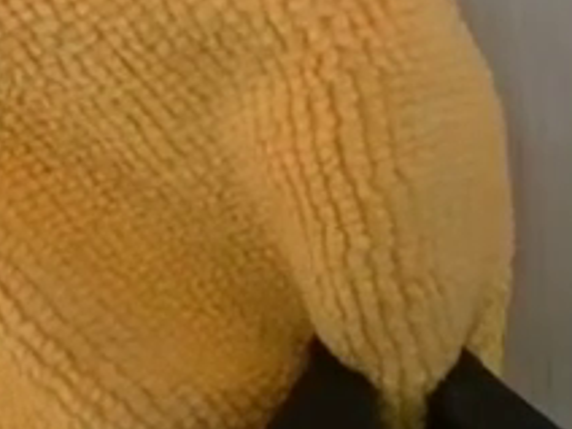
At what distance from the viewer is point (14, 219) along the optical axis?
0.344 feet

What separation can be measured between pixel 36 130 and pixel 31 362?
2.8 cm

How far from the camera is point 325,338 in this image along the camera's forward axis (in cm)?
9.3

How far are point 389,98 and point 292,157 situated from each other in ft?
0.038

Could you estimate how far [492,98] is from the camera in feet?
0.297

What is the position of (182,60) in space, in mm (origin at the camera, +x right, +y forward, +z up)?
(-11, 96, 17)

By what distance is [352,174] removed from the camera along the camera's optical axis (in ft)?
0.289

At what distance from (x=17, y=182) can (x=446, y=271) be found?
5.2cm

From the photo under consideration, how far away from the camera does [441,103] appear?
0.291 ft

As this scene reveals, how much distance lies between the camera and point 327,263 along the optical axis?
0.296 ft

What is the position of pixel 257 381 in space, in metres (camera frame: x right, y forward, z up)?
(-0.003, 0.101, -0.020)

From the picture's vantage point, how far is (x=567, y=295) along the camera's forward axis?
9.2cm

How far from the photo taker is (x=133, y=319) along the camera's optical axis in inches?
4.07

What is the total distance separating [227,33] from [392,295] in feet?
0.106

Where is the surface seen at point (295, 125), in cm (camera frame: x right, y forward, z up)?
(0.1, 9.0, 0.9)

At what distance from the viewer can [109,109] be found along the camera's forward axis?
3.95 inches

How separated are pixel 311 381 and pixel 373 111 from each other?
2.9 cm
